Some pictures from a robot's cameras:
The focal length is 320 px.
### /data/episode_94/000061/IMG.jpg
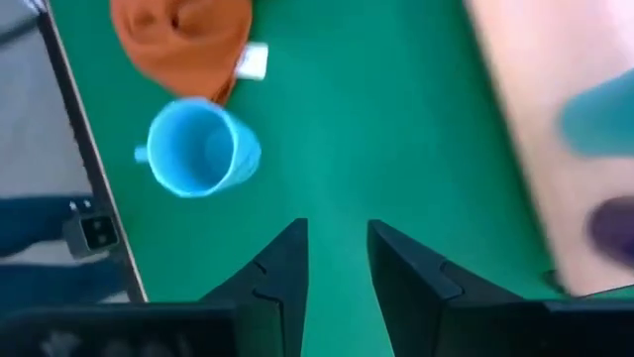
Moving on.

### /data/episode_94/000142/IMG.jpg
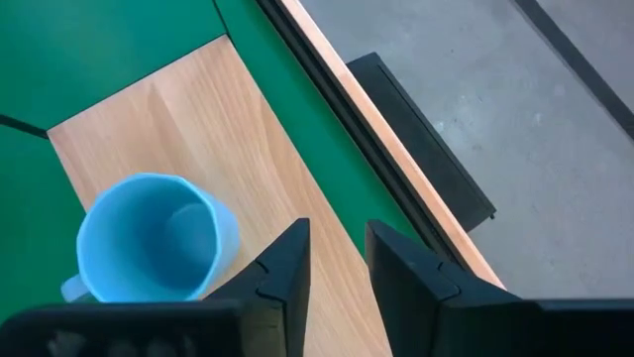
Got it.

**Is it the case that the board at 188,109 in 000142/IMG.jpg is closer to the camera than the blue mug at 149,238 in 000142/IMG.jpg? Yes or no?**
no

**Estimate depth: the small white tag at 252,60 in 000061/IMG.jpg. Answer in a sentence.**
Looking through the camera, the small white tag at 252,60 in 000061/IMG.jpg is about 388 mm away.

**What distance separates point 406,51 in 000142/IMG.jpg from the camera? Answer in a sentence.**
The z-distance from the camera to point 406,51 in 000142/IMG.jpg is 1266 mm.

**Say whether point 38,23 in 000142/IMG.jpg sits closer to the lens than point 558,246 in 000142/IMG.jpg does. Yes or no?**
yes

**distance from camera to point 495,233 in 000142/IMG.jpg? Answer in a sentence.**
The range from the camera to point 495,233 in 000142/IMG.jpg is 1155 mm.

